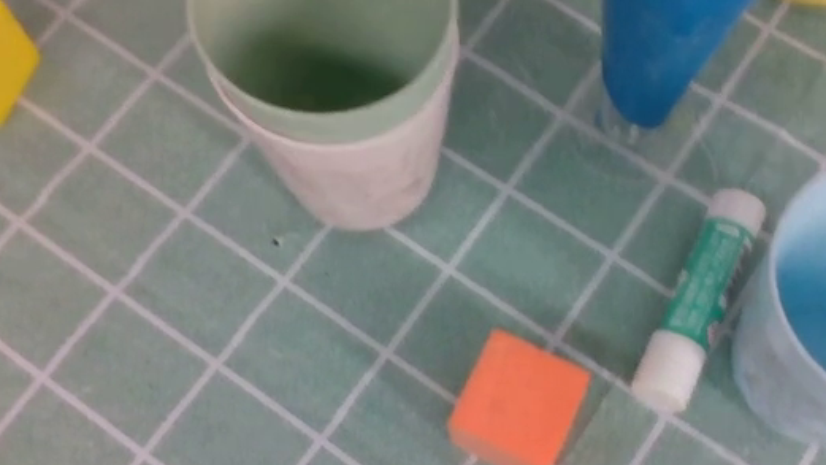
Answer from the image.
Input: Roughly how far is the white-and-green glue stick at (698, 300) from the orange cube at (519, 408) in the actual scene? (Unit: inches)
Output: About 3.6 inches
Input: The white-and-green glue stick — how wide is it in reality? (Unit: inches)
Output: About 0.8 inches
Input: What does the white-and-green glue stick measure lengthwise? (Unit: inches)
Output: About 3.7 inches
